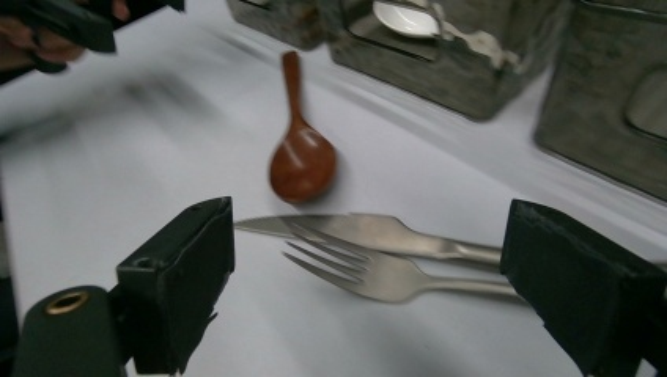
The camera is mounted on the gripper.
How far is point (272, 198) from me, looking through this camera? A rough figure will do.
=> about 8 inches
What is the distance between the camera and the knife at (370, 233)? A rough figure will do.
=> about 7 inches
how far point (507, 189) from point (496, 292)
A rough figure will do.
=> about 2 inches
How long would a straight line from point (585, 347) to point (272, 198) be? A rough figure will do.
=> about 7 inches
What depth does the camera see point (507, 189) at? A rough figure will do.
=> about 7 inches
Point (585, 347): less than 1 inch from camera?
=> no
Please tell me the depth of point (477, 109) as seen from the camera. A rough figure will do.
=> about 8 inches
